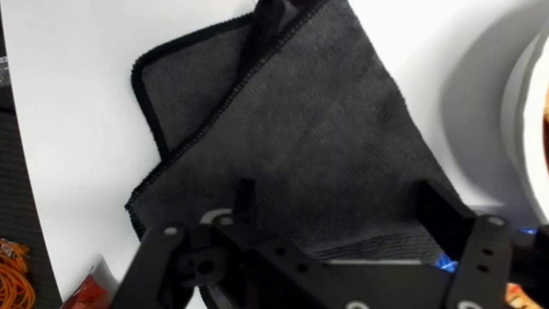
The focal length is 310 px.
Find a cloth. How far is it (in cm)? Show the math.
Pixel: (296, 122)
Edges: (147, 121), (420, 134)
Apparent span = sqrt((420 - 147)^2 + (134 - 121)^2) = 273 px
Actual span: about 14.8 cm
Distance from the camera = focal length * actual span / apparent span = 310 * 14.8 / 273 = 16.8 cm
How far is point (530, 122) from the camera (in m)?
0.135
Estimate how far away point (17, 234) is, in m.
1.052
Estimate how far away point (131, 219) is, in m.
0.178
